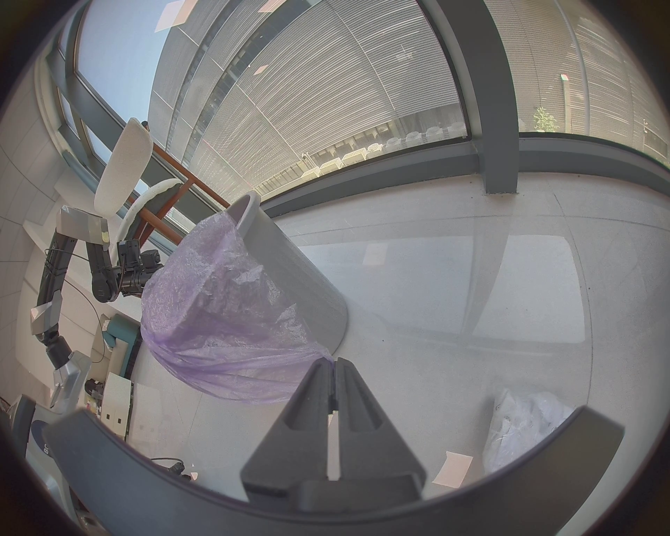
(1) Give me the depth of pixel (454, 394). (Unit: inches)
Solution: about 6.5 in
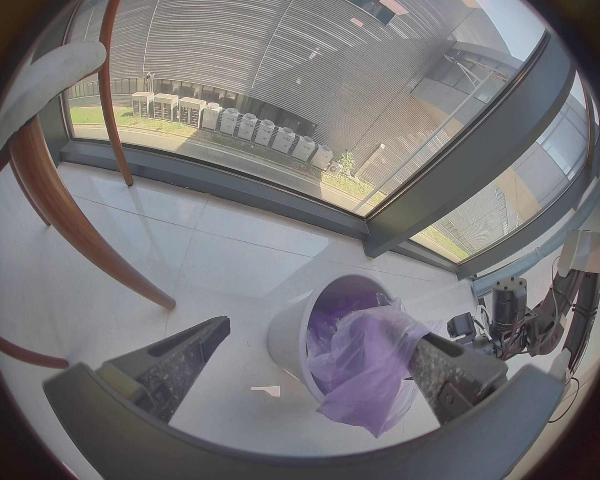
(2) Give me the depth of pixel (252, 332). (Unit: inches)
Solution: about 13.5 in
